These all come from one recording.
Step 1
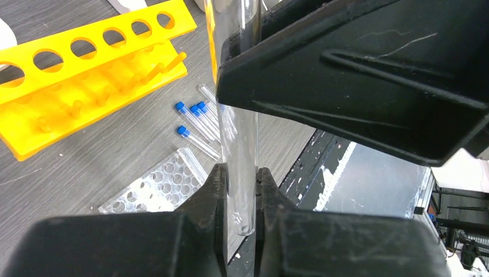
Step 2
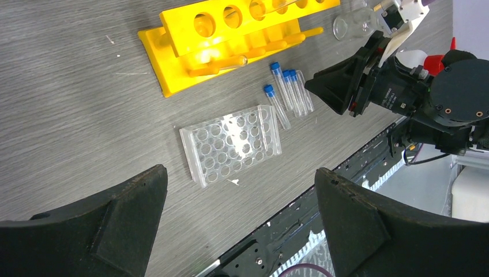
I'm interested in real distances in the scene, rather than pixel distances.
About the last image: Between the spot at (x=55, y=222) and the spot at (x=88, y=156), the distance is twenty-four centimetres.
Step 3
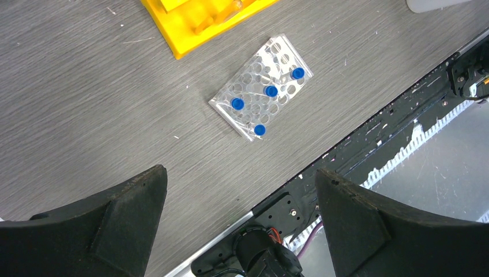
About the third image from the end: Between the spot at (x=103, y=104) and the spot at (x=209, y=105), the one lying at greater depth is the spot at (x=209, y=105).
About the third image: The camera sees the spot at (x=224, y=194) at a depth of thirty-nine centimetres.
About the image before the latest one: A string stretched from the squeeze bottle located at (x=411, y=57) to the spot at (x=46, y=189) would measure fifty-six centimetres.
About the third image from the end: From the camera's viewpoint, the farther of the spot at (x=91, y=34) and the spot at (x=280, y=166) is the spot at (x=280, y=166).
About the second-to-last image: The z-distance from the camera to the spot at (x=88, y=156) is twenty-seven centimetres.
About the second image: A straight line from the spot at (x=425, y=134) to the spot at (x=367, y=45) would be forty-one centimetres long.
